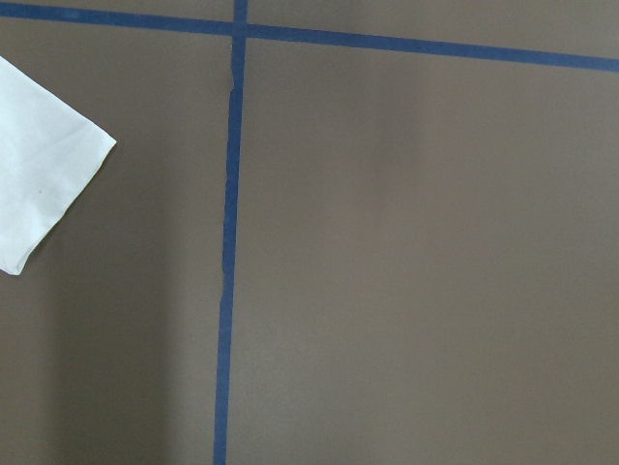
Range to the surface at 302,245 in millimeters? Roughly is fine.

348 mm

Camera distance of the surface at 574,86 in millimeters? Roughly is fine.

362 mm

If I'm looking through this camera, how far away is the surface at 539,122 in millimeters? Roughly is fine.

361 mm

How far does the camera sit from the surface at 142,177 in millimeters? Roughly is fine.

333 mm

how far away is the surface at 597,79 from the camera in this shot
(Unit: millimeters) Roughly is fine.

363 mm

